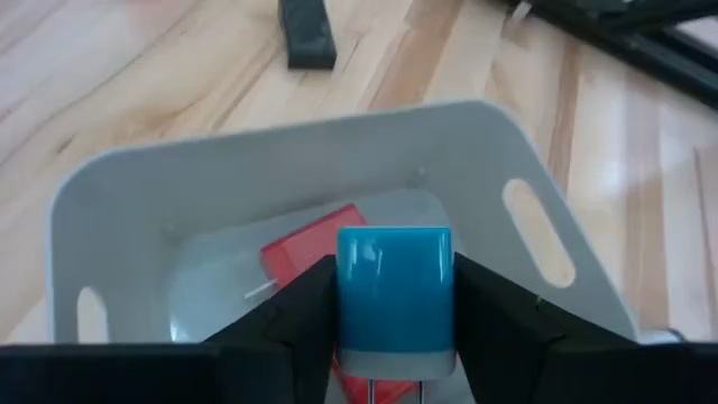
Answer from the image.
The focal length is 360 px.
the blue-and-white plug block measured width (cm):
3
